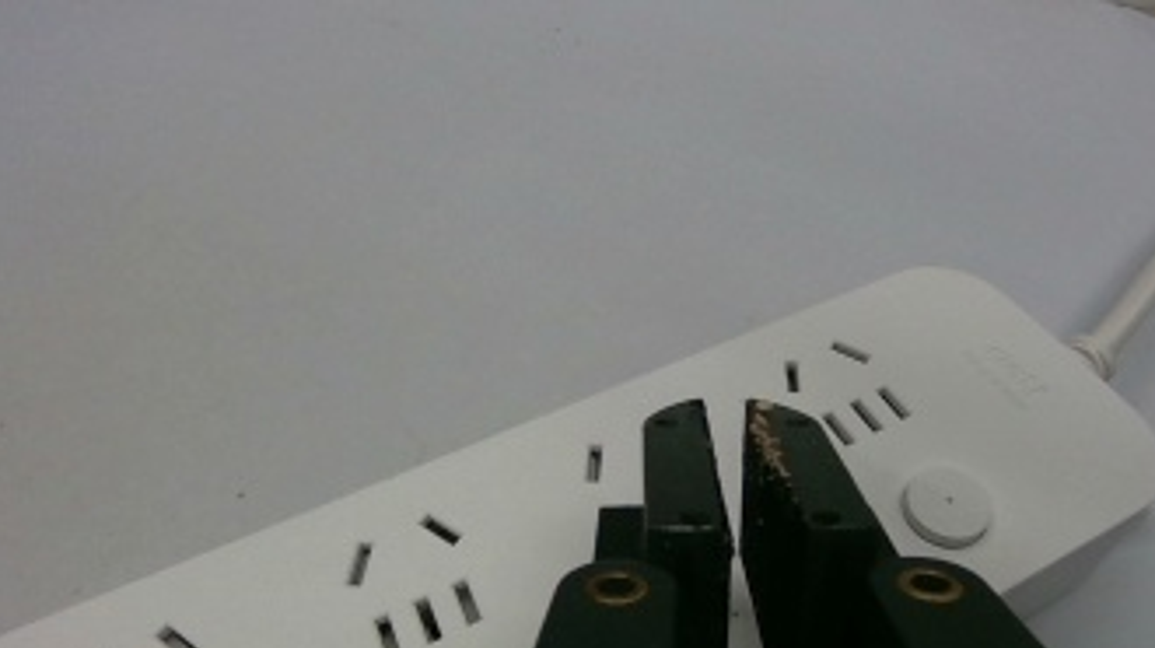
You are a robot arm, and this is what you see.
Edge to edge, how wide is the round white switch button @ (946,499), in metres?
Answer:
Probably around 0.014 m.
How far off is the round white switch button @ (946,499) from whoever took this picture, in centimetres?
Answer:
Approximately 12.6 cm.
